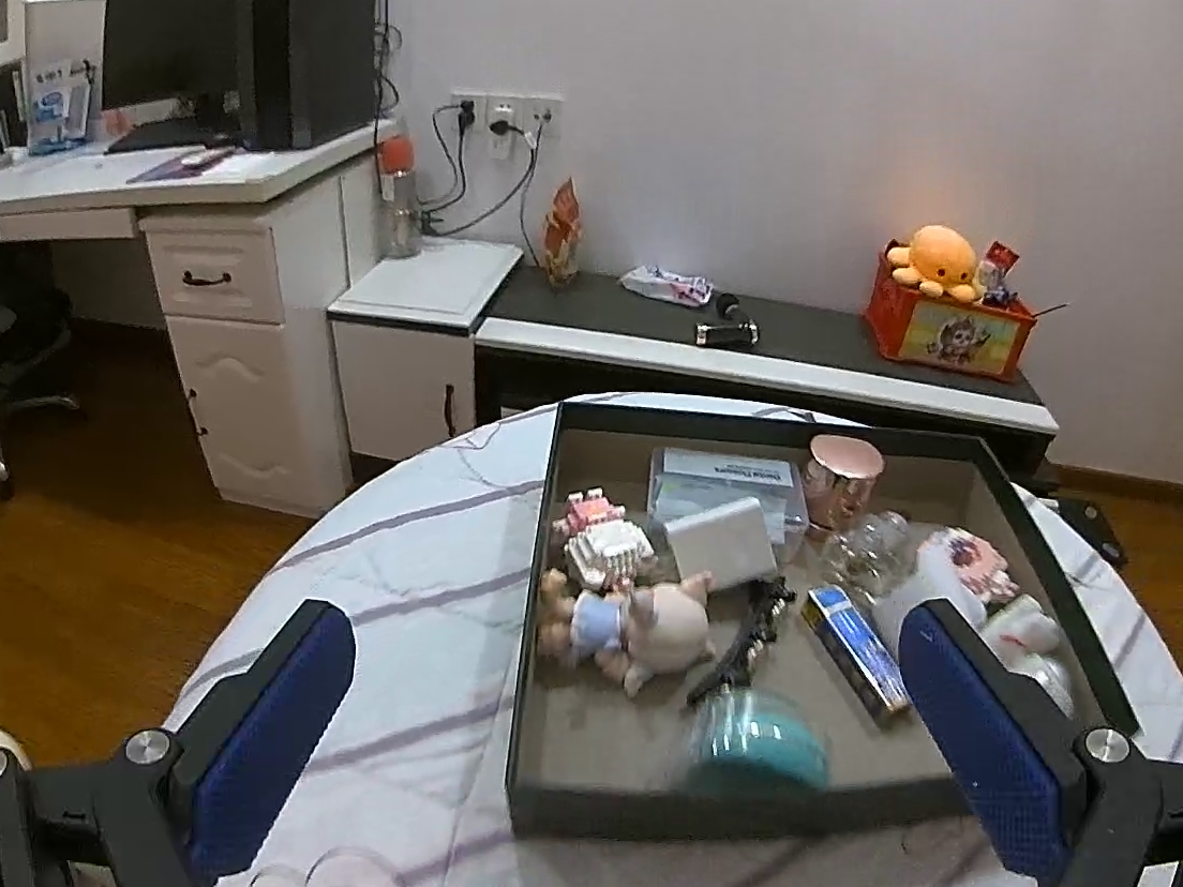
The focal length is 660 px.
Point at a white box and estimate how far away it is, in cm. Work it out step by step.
Pixel: (721, 543)
Opposite edges: (677, 560), (768, 534)
Size in pixels = √((768 - 677)² + (560 - 534)²) = 95 px
Real size ≈ 4.9 cm
Depth = focal length · real size / size in pixels = 660 · 4.9 / 95 = 34.0 cm
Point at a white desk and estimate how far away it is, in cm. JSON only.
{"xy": [209, 212], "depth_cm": 91.2}
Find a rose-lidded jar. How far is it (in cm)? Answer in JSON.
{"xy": [842, 476], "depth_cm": 35.6}
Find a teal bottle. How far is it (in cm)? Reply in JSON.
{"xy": [761, 745], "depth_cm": 21.6}
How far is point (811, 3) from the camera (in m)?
1.099
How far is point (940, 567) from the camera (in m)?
0.294
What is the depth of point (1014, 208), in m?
1.262
